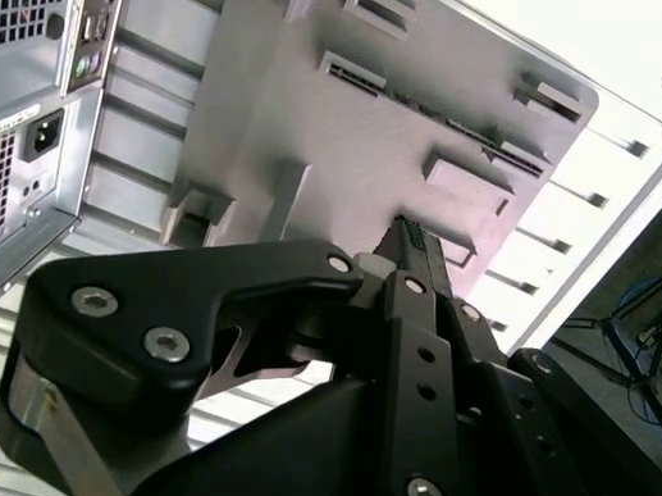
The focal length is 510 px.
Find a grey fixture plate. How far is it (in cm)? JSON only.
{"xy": [273, 110], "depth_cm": 30.2}
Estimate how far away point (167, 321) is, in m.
0.080
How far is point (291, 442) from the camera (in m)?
0.074
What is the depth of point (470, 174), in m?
0.310
